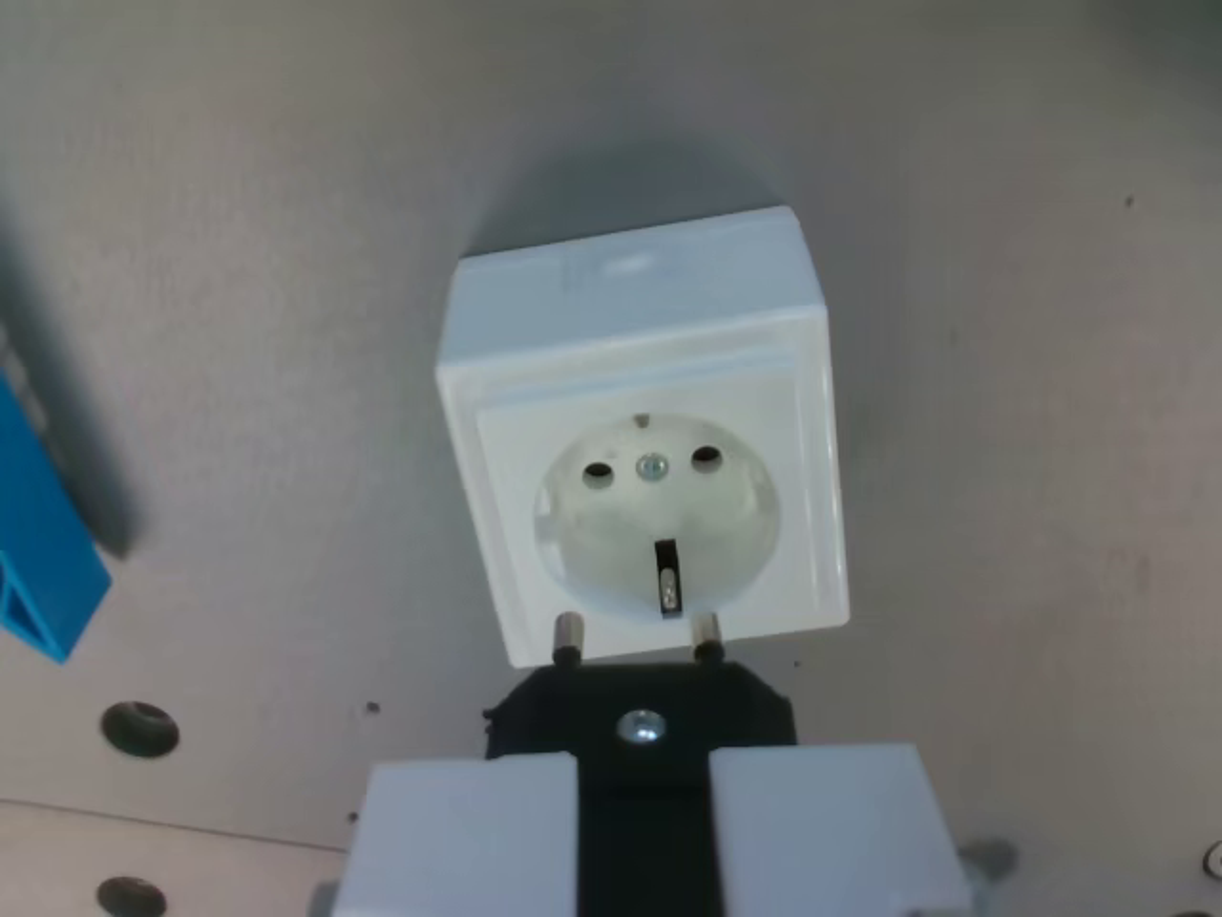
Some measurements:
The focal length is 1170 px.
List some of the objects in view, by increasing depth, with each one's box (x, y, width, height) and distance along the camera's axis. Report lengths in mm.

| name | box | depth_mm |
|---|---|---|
| white power socket | [437, 208, 411, 459] | 182 |
| blue plastic part | [0, 380, 111, 283] | 223 |

